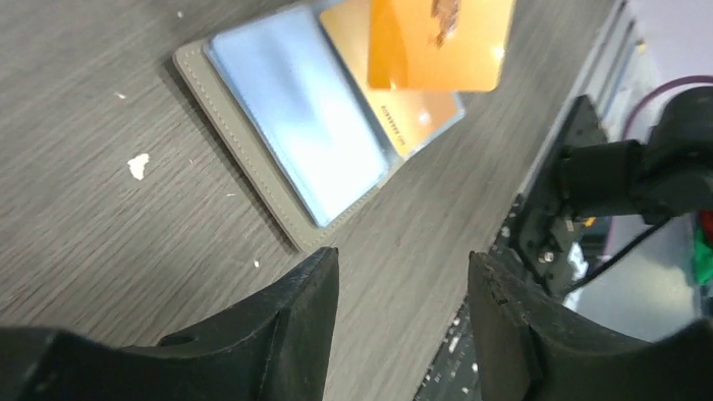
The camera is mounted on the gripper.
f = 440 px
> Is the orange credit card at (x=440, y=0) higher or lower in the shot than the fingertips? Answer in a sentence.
In the shot, the orange credit card at (x=440, y=0) appears higher than the fingertips.
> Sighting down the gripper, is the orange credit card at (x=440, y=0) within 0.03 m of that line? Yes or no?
No
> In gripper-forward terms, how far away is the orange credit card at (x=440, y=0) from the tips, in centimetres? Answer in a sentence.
Only counting the approach direction, the orange credit card at (x=440, y=0) is forward of the fingertip plane by 7.2 cm.
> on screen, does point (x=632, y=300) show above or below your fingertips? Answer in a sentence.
In the image, point (x=632, y=300) is below the fingertips.
